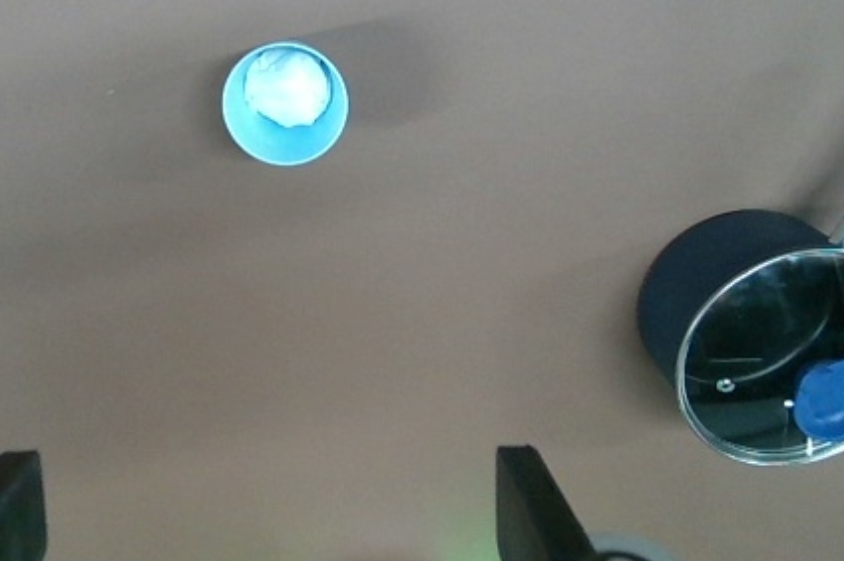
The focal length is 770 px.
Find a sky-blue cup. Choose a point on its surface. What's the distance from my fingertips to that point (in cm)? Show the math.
Where the fingertips would meet: at (272, 458), depth ≈ 16.4 cm
Sky-blue cup: at (271, 144), depth ≈ 53.8 cm
Forward = object depth - fingertip depth = 53.8 - 16.4 = 37.4 cm
Right of the fingertips ≈ -2.5 cm
Down from the fingertips ≈ -8.3 cm
Distance = sqrt(forward^2 + right^2 + down^2) = sqrt(37.4^2 + (-2.5)^2 + (-8.3)^2) = 38.4 cm
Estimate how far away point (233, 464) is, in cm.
65.0
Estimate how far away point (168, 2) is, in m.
0.53
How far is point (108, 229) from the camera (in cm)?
58.3
